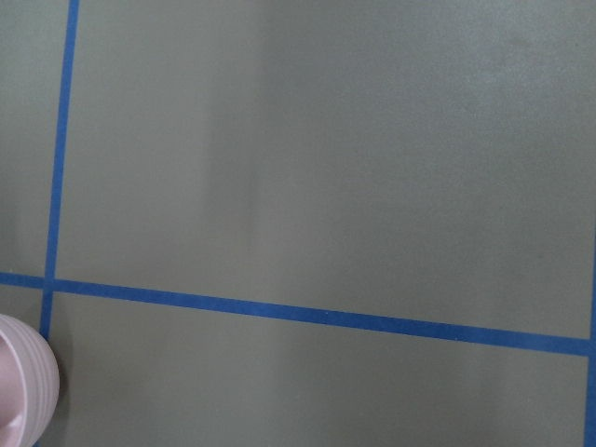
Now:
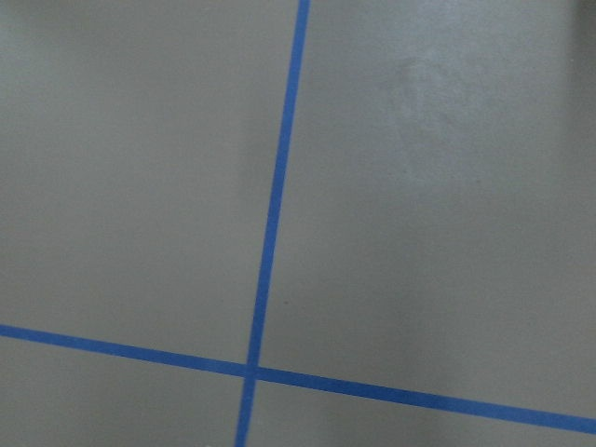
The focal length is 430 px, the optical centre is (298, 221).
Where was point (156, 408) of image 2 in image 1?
[441, 397]
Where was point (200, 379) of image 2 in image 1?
[504, 359]
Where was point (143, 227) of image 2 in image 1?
[400, 164]
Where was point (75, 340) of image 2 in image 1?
[315, 313]
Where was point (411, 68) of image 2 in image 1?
out of view
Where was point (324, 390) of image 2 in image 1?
out of view
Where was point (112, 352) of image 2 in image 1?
[369, 327]
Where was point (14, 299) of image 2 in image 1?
[222, 264]
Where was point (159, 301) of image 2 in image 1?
[433, 259]
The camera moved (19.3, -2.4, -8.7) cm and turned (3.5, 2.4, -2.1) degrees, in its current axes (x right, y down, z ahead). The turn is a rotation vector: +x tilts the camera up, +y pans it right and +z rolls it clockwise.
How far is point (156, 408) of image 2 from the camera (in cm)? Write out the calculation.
Match in image 1: (441, 397)
Lens distortion: small
With the camera's turn undone = (441, 397) rotated by (-3.5, -2.4, 2.1) degrees = (418, 431)
Shift in x = 418 − 156 = 262 px
Pixels from centre = 418 − 298 = 120 px
Depth = (focal length × move right − pixels from centre × move ahead) / shift = (430 × 19.3 − 120 × (-8.7)) / 262 = (8299 − (-1044)) / 262 = 9343 / 262 = 35.7 cm
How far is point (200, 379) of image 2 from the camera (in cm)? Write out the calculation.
Match in image 1: (504, 359)
Lens distortion: small
With the camera's turn undone = (504, 359) rotated by (-3.5, -2.4, 2.1) degrees = (481, 393)
Shift in x = 481 − 200 = 281 px
Pixels from centre = 481 − 298 = 183 px
Depth = (focal length × move right − pixels from centre × move ahead) / shift = (430 × 19.3 − 183 × (-8.7)) / 281 = (8299 − (-1592.1)) / 281 = 9891.1 / 281 = 35.2 cm
